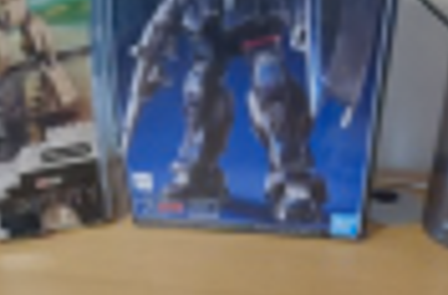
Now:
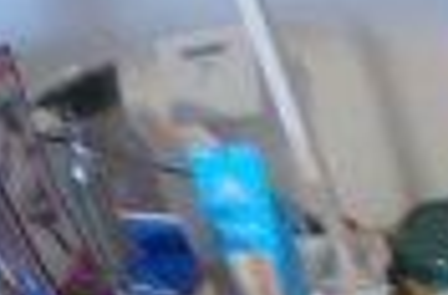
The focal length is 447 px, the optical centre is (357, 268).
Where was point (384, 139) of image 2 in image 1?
out of view
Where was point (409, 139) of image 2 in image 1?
out of view
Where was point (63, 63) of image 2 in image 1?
out of view
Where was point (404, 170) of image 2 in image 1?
out of view
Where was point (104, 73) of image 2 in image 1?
out of view
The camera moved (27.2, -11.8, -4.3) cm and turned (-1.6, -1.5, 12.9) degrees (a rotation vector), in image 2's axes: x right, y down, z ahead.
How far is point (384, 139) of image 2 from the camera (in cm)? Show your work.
Match in image 1: out of view, so can't triangulate
Estimated depth ≈ 47.9 cm
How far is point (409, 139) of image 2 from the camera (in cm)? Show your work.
Match in image 1: out of view, so can't triangulate
Estimated depth ≈ 48.3 cm
